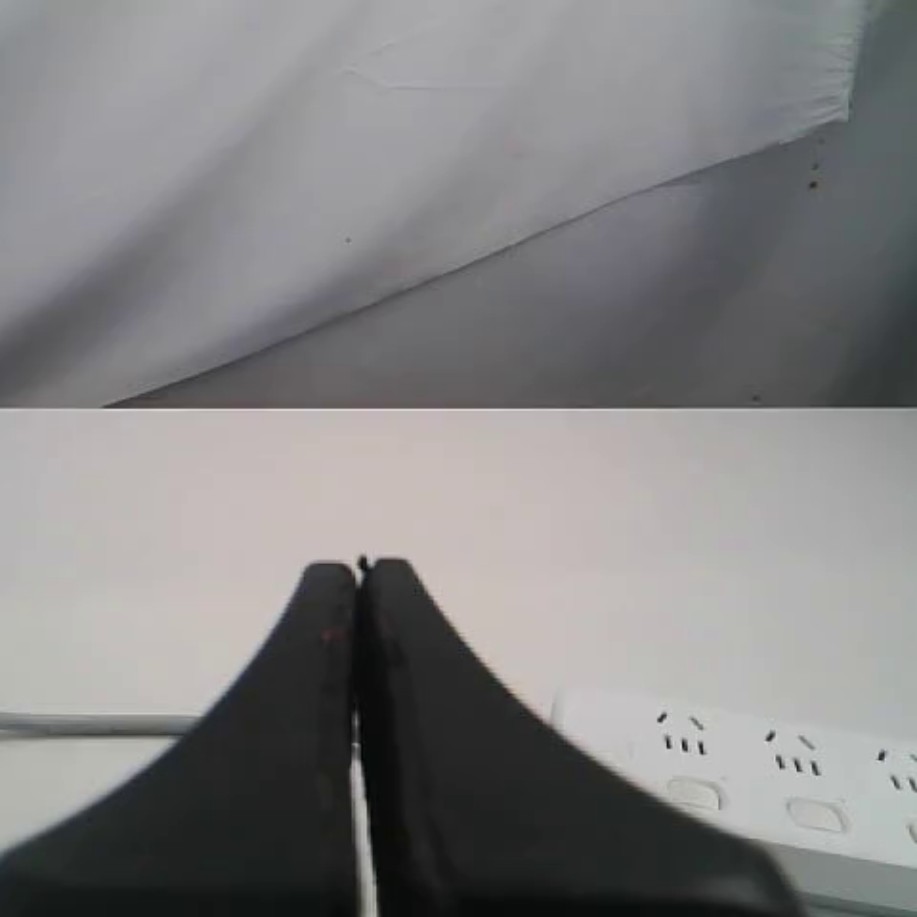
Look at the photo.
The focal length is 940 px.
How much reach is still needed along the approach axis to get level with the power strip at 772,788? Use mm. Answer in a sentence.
To be level with the power strip at 772,788, the gripper must still advance 179 millimetres.

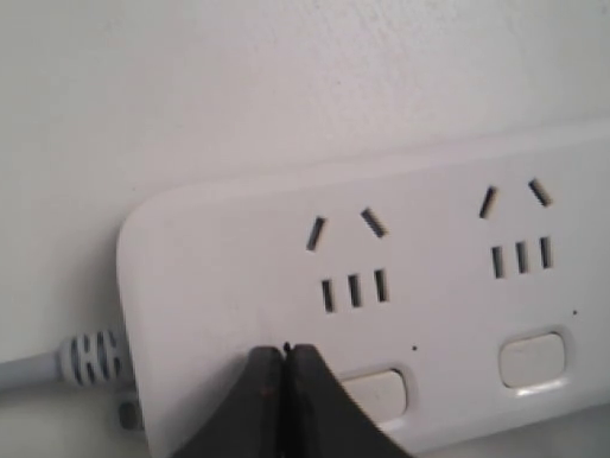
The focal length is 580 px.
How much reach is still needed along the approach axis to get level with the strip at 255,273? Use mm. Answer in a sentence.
To be level with the strip at 255,273, the gripper must still advance 14 millimetres.

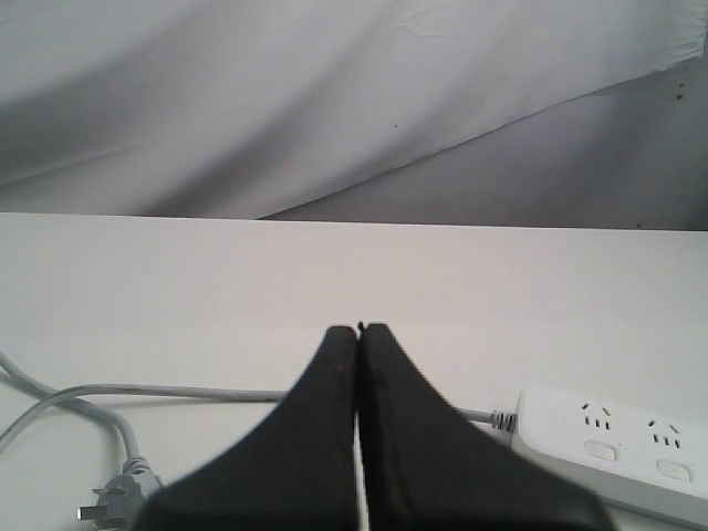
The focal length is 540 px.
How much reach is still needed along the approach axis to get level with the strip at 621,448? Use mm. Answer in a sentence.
To be level with the strip at 621,448, the gripper must still advance 174 millimetres.

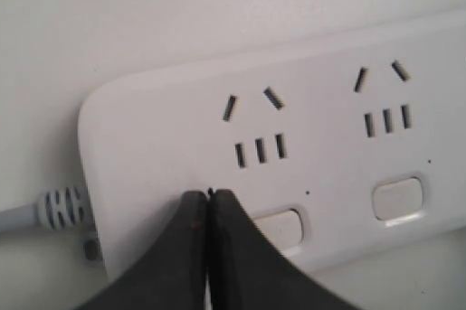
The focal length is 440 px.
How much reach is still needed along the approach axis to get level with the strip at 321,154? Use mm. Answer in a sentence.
To be level with the strip at 321,154, the gripper must still advance 22 millimetres.

